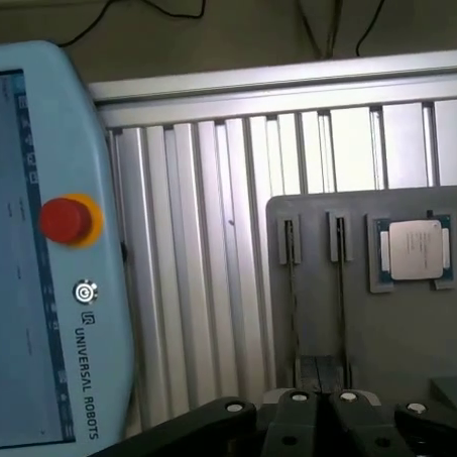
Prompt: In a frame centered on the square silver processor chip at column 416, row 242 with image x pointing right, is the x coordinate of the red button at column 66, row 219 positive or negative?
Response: negative

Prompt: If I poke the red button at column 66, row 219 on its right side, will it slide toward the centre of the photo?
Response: no

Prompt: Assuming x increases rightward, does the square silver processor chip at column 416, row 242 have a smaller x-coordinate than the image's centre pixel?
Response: no

